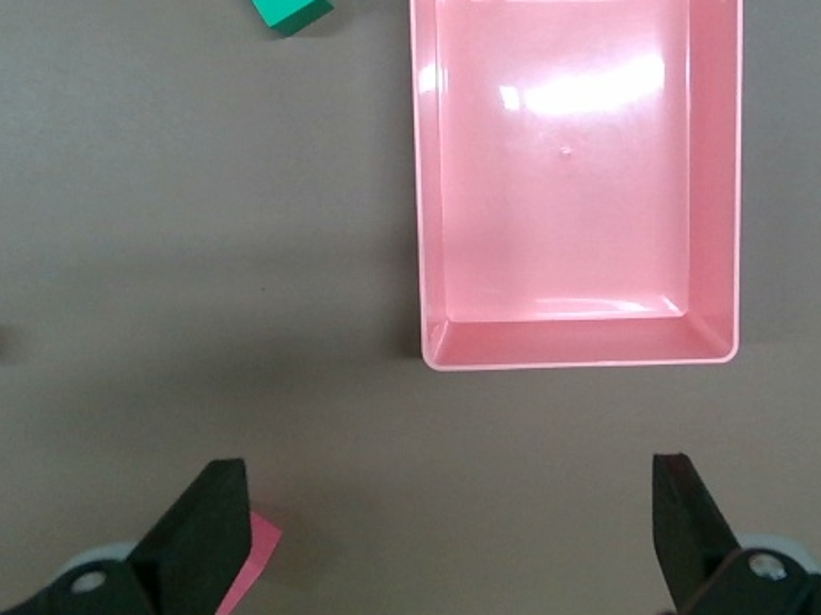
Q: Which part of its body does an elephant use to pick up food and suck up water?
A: An elephant uses its trunk.
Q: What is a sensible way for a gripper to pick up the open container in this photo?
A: Pinch one of its thin side walls at the rim and lift slowly, keeping it level.
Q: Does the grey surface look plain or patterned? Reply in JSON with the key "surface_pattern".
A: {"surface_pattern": "plain"}
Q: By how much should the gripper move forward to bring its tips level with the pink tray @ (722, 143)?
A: Still 38.3 cm.
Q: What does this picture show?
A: It shows a robot gripper's two dark fingers above a plain grey surface, with a shiny pink tray, part of a green block and a pink object partly hidden behind the left finger.
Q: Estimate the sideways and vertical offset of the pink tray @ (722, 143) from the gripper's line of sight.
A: Jog 19.1 cm right and 7.3 cm up.
